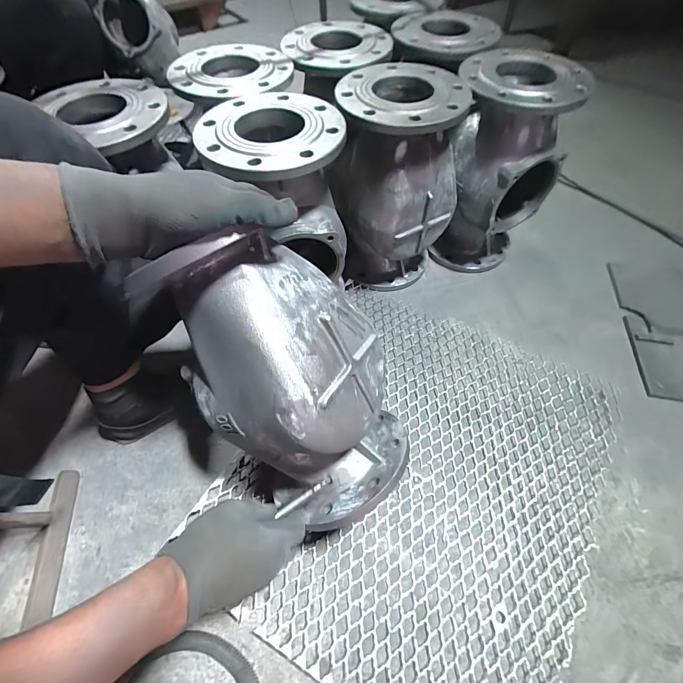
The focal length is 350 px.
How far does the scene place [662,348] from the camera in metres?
0.703

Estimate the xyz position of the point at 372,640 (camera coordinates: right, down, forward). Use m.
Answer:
(0.042, 0.407, 0.471)

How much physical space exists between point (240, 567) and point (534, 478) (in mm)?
492

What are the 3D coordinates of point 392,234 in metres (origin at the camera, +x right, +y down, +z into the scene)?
(0.094, -0.199, 0.639)

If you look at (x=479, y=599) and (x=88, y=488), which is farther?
(x=88, y=488)

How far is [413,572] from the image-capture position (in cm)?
51.5

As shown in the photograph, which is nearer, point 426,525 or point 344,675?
point 344,675

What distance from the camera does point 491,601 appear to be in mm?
493

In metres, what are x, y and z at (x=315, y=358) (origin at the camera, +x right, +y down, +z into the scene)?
(-0.027, 0.018, 0.360)

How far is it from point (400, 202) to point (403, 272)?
214 mm

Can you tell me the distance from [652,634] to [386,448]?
17.73 inches

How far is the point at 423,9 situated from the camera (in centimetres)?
74.7

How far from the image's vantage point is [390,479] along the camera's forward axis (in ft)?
1.442

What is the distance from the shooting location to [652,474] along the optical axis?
0.584 meters

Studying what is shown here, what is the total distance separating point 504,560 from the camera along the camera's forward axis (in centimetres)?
52.0

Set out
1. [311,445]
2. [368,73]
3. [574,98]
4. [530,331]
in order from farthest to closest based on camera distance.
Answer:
[530,331] > [368,73] > [574,98] > [311,445]

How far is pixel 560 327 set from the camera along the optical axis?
0.753 m

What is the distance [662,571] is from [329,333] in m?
0.627

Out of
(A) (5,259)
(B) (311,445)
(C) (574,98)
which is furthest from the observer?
(C) (574,98)

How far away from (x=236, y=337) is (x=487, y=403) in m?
0.503

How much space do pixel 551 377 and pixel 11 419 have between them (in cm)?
114.4

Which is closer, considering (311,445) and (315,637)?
(311,445)

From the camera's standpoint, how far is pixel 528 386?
658 mm
